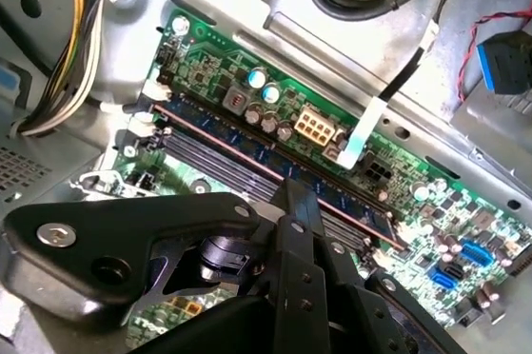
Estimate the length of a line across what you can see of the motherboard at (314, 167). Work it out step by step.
True span ≈ 23.7 cm
Endpoints: (143, 91), (529, 264)
Span in the image = √((529 − 143)² + (264 − 91)²) = 423 px
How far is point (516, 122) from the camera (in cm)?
15.2
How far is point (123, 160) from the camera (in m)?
0.210
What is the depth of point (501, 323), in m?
0.230
